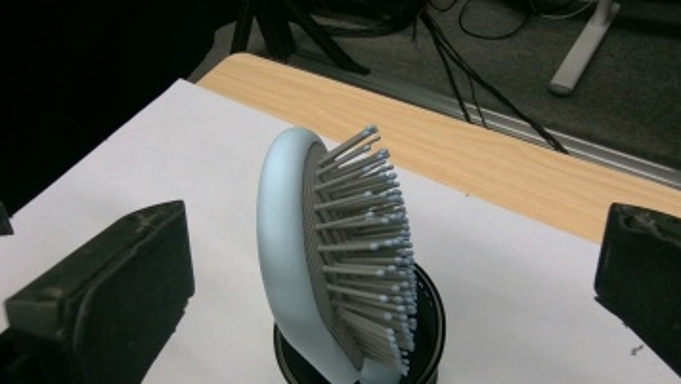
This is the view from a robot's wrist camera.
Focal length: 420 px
The surface at (297, 341) appears at a camera distance of 4.8 in.
The surface at (263, 337) has a depth from the camera of 12.7 in.
In this photo, of the surface at (131, 230) and the surface at (567, 96), the one closer to the camera is the surface at (131, 230).
Seen from the camera, the surface at (108, 281) lies at a depth of 2.4 in.
